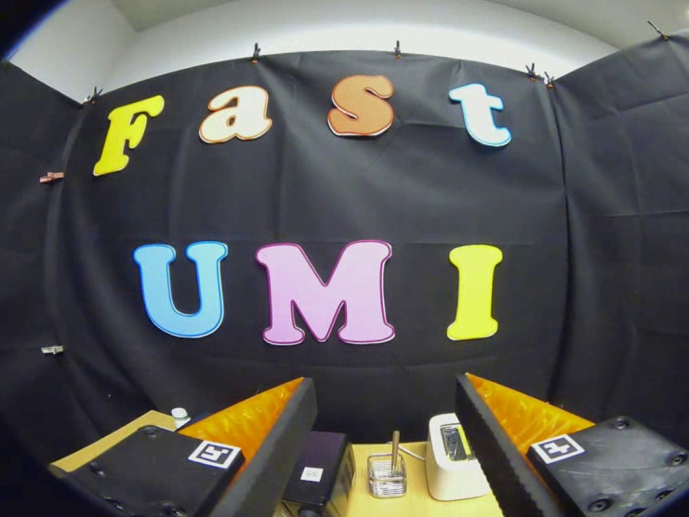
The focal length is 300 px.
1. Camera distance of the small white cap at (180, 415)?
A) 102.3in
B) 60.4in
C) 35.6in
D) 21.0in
D) 21.0in
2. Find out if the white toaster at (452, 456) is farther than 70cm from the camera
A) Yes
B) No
B) No
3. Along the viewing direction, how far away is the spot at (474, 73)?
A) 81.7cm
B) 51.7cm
A) 81.7cm
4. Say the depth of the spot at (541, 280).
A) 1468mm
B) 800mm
B) 800mm
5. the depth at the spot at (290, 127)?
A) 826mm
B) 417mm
A) 826mm
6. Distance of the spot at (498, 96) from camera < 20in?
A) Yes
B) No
B) No
